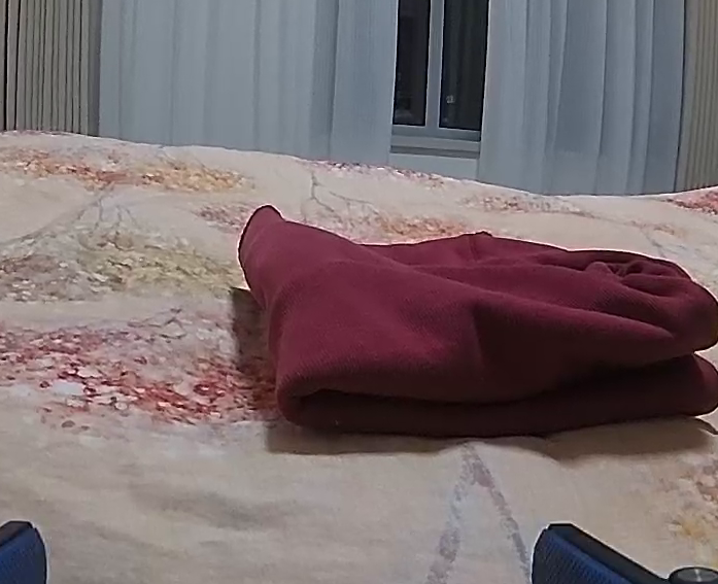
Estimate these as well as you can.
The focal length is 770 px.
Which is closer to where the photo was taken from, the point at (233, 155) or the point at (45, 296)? The point at (45, 296).
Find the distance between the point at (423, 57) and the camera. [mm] 3524 mm.
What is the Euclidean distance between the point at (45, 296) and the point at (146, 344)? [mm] 106 mm.
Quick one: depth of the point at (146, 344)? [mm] 349 mm.
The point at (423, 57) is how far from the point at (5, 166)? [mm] 3029 mm.
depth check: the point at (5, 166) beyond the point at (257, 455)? Yes.
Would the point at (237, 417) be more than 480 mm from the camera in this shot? No.
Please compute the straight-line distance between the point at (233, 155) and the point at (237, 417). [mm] 698 mm.
